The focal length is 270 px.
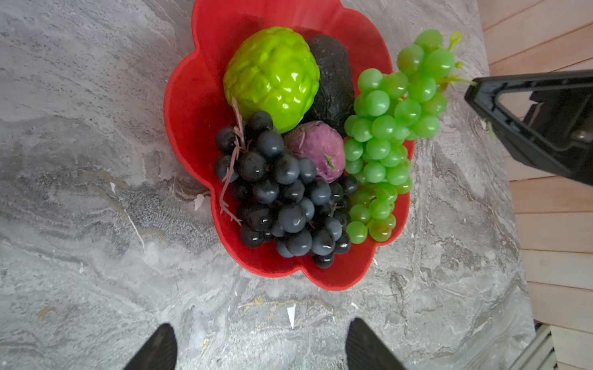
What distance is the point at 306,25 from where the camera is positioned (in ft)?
0.862

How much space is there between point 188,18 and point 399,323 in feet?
1.250

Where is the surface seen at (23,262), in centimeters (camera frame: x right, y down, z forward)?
(-16.4, 4.4, 14.3)

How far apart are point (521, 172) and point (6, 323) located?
805mm

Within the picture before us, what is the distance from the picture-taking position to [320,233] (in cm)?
19.3

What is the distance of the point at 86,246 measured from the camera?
16.3 centimetres

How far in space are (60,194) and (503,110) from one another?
303mm

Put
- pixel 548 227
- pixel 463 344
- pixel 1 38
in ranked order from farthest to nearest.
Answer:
pixel 548 227 > pixel 463 344 > pixel 1 38

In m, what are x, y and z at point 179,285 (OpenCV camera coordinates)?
(-0.089, 0.071, 0.196)

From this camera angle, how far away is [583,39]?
21.72 inches

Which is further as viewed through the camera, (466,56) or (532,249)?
(532,249)

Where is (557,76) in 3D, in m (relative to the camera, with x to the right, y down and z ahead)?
(0.167, -0.066, 0.199)

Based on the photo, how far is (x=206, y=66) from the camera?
189 mm

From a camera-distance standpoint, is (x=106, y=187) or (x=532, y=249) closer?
(x=106, y=187)

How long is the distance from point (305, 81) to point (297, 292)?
17.8cm

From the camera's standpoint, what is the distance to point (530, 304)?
648 mm

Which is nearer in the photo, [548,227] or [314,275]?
[314,275]

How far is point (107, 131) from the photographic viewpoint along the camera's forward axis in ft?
0.577

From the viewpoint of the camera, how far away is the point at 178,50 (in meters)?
0.212

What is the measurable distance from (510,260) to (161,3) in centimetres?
66.3

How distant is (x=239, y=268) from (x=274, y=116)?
0.122 m

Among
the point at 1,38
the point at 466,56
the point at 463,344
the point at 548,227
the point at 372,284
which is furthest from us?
the point at 548,227

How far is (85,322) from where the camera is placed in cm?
15.9
